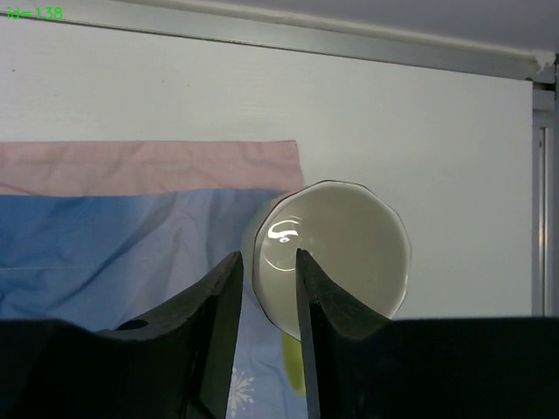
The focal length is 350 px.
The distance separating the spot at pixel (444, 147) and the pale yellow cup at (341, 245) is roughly 0.16 metres.
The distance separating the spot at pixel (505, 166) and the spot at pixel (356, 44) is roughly 0.19 metres.
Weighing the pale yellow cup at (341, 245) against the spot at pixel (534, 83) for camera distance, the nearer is the pale yellow cup at (341, 245).
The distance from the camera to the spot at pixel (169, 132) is 0.25 metres.
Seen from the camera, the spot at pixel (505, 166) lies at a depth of 0.33 metres.
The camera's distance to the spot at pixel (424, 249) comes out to 0.31 metres.
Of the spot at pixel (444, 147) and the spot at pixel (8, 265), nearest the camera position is the spot at pixel (8, 265).
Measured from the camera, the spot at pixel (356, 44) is 0.29 metres away.
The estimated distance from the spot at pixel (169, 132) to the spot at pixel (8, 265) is 0.14 metres.
